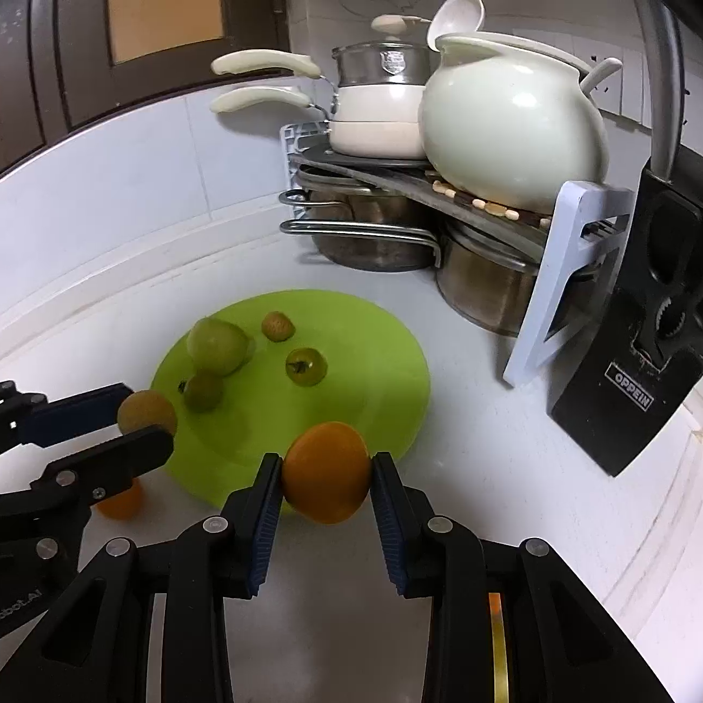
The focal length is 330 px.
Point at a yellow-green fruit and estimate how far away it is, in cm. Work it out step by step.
Position in the image: (218, 345)
Endpoints: (210, 372), (223, 321)
Size in the image = √((223 - 210)² + (372 - 321)²) = 53 px
True size ≈ 4.1 cm
Depth = focal length · true size / size in the image = 330 · 4.1 / 53 = 25.5 cm
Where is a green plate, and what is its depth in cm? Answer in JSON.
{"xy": [374, 389], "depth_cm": 24.6}
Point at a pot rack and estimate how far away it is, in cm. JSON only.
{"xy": [590, 213], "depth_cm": 13.1}
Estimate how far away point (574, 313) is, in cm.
26.6
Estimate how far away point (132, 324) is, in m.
0.350
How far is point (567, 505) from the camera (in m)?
0.171
